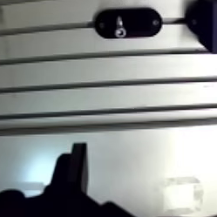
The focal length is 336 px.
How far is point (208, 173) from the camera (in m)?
0.617
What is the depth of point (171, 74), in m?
0.546
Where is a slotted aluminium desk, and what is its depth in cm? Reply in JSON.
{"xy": [91, 109], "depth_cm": 57.3}
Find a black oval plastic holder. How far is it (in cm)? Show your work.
Position in the image: (128, 24)
Edges: (93, 24), (162, 22)
Size in the image = sqrt((162 - 93)^2 + (24 - 22)^2) = 69 px
Real size: about 10.6 cm
Distance = focal length * real size / size in the image = 336 * 10.6 / 69 = 51.6 cm
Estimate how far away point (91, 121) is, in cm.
58.1
